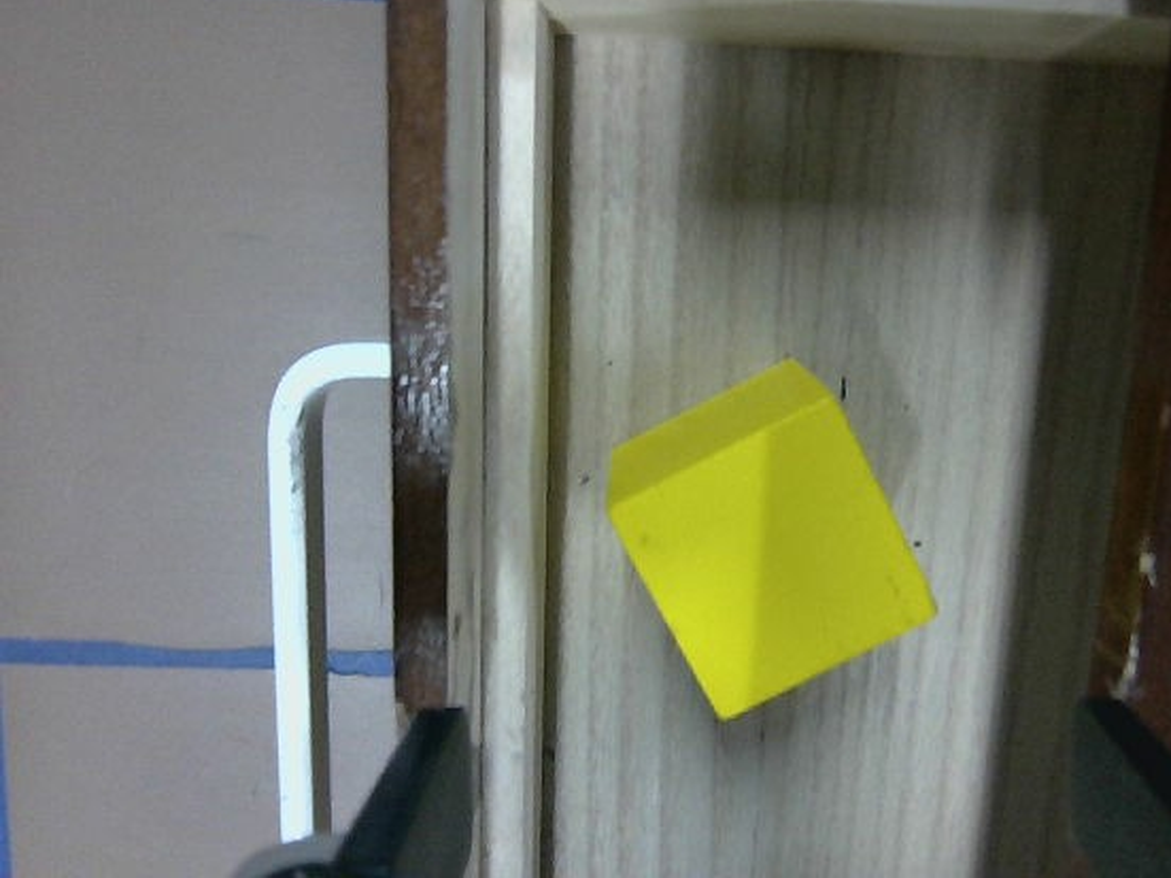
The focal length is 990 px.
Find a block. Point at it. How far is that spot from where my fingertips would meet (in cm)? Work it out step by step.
Where the fingertips would meet: pixel (762, 725), depth ≈ 16.0 cm
Block: pixel (757, 528), depth ≈ 20.0 cm
Ahead = object depth - fingertip depth = 20.0 - 16.0 = 4.0 cm
Right of the fingertips ≈ 0.2 cm
Down from the fingertips ≈ -2.6 cm
Distance = √(ahead² + right² + down²) = √(4.0² + 0.2² + (-2.6)²) = 4.8 cm
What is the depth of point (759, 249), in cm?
23.2
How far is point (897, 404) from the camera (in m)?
0.243
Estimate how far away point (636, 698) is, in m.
0.253
